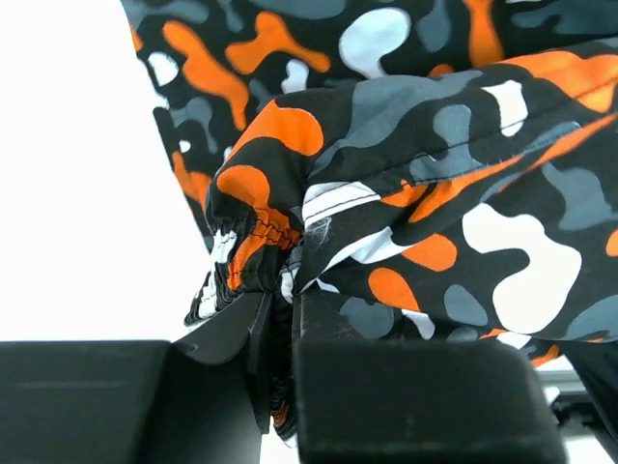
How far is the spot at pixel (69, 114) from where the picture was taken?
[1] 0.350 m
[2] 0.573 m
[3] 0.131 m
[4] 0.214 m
[4] 0.214 m
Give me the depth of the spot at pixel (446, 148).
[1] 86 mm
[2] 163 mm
[2] 163 mm
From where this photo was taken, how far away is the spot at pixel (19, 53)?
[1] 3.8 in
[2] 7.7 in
[2] 7.7 in
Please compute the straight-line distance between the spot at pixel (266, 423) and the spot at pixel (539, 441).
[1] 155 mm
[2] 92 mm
[2] 92 mm
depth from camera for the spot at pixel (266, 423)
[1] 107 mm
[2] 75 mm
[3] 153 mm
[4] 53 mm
[1] 107 mm
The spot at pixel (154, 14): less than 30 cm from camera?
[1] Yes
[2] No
[1] Yes
